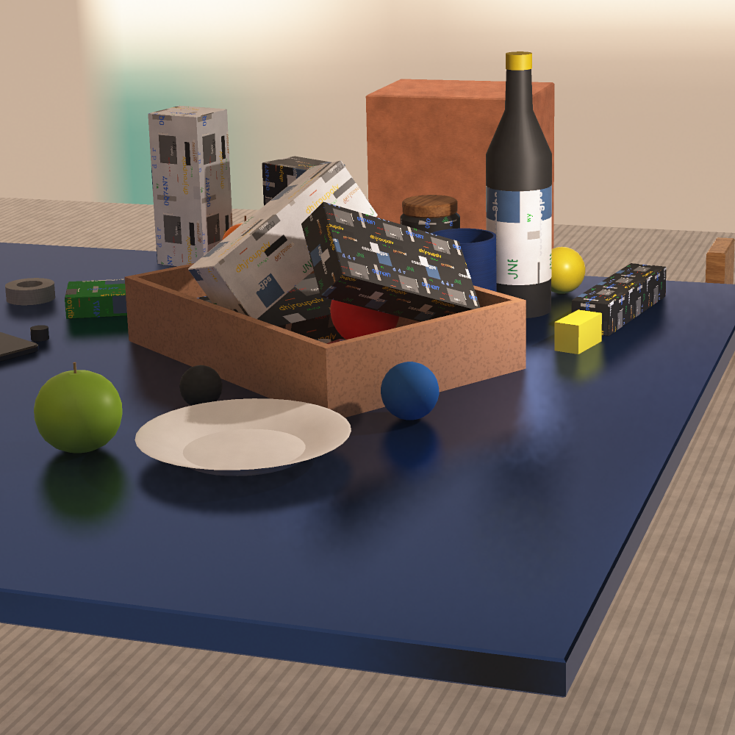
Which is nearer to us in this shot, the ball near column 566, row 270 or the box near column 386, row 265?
The box.
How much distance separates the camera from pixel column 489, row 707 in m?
About 3.08m.
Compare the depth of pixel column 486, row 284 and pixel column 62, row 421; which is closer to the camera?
Pixel column 62, row 421.
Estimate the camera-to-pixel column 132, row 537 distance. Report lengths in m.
About 1.48m.
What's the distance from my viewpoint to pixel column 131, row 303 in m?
About 2.02m.
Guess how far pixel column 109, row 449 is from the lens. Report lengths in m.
About 1.69m.
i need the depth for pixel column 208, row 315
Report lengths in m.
About 1.89m.
